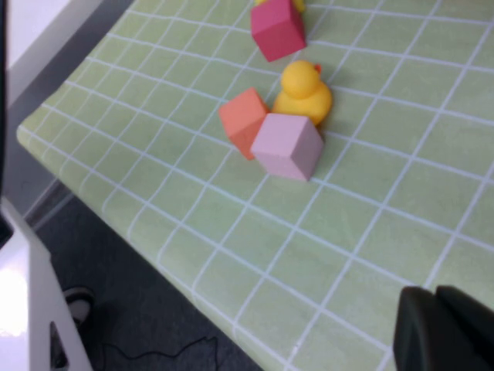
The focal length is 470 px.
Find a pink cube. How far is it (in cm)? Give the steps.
Location: (287, 147)
Edge pixels: (258, 133), (318, 157)
Size in the image = √((318 − 258)² + (157 − 133)²) = 65 px
True size ≈ 4.9 cm
Distance = focal length × true size / size in the image = 470 × 4.9 / 65 = 35.4 cm
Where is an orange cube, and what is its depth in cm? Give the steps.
Location: (242, 115)
Edge pixels: (228, 138), (268, 111)
Size in the image = √((268 − 228)² + (138 − 111)²) = 48 px
True size ≈ 3.8 cm
Distance = focal length × true size / size in the image = 470 × 3.8 / 48 = 37.2 cm
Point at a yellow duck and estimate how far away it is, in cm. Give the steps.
Location: (306, 96)
Edge pixels: (281, 84), (332, 99)
Size in the image = √((332 − 281)² + (99 − 84)²) = 53 px
True size ≈ 4.2 cm
Distance = focal length × true size / size in the image = 470 × 4.2 / 53 = 37.2 cm
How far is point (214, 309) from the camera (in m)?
0.335
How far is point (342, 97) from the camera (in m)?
0.376
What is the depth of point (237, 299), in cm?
33.0
